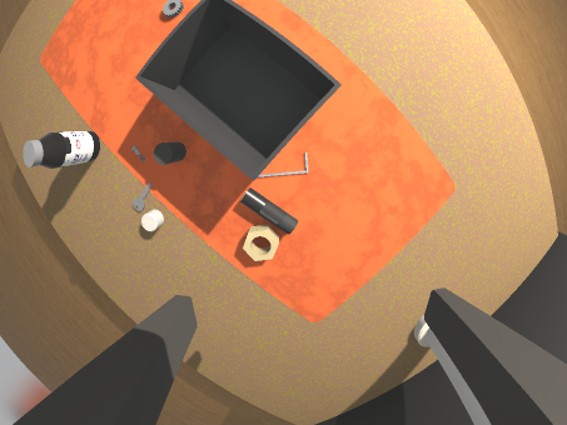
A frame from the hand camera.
Prompt: distance camera point 113,309
A rough figure will do. Reply in plain English.
Response: 1183 millimeters or so.

Prompt: distance camera the bottle seen at 61,149
A rough figure will do. Reply in plain English.
Response: 206 millimeters or so.

Prompt: distance camera point 143,121
A rough figure will do. Reply in plain English.
Response: 273 millimeters or so.

Prompt: distance camera point 551,176
A rough figure will do. Reply in plain English.
Response: 930 millimeters or so.

Prompt: distance camera the nut seen at 259,251
A rough figure will do. Reply in plain English.
Response: 308 millimeters or so.

